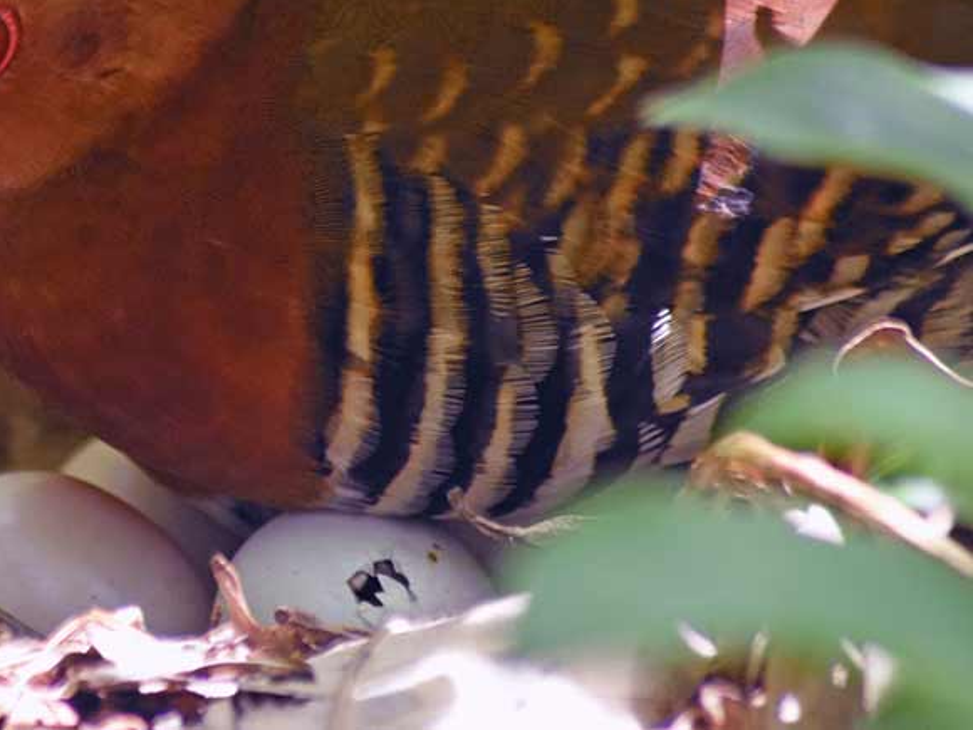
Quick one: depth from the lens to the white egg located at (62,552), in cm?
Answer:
Depth: 33.4 cm.
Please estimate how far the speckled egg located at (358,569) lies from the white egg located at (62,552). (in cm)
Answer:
They're about 3.3 cm apart.
